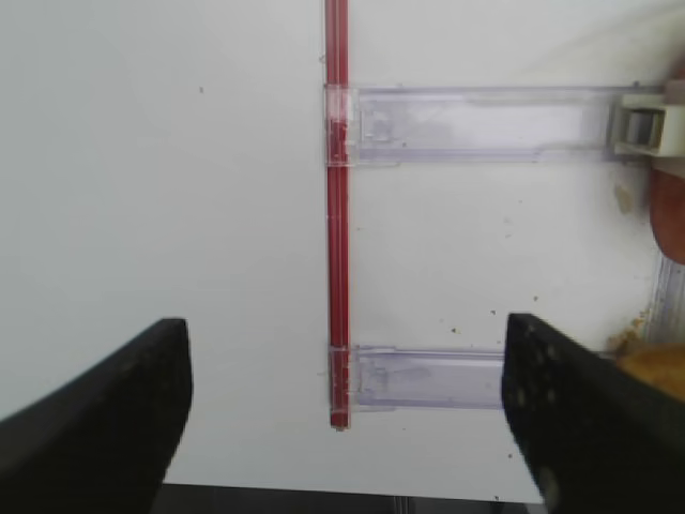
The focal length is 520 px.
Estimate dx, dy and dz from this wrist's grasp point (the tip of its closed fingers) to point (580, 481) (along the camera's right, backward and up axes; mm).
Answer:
(38, 34, -13)

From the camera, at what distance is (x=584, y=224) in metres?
0.262

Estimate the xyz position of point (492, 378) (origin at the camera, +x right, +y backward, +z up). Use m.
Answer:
(0.082, -0.290, -0.081)

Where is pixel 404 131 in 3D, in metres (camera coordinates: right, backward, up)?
(0.029, -0.254, 0.049)

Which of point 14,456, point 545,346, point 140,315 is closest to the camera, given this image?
point 14,456

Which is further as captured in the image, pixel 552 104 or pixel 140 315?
pixel 140 315

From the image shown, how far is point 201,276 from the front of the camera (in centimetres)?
28.5

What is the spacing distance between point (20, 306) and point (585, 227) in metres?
0.309

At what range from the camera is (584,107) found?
0.803 ft

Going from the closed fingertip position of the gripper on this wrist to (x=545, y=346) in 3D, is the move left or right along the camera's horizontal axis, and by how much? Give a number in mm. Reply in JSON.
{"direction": "right", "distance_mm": 37}

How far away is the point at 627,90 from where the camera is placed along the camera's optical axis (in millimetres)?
241

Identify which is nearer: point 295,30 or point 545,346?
point 545,346

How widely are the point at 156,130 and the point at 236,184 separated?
1.84 inches

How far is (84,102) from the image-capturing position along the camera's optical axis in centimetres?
26.1

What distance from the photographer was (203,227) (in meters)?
0.277

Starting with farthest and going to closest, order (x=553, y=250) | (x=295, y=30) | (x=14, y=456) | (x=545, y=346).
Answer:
(x=553, y=250)
(x=295, y=30)
(x=545, y=346)
(x=14, y=456)

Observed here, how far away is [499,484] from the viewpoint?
0.311m

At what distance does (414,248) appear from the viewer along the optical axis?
0.272m

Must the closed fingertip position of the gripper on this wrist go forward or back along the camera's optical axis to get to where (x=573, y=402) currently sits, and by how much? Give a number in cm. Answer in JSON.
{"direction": "back", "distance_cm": 3.2}

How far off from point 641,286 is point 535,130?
0.326 ft

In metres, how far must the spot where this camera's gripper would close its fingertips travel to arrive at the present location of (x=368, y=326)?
0.168

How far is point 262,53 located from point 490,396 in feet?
0.715

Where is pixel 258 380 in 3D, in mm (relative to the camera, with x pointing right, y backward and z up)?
(-49, -302, -85)

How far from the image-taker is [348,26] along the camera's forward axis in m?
0.241

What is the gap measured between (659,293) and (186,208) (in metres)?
0.247

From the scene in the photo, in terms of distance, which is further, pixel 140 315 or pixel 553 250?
pixel 140 315
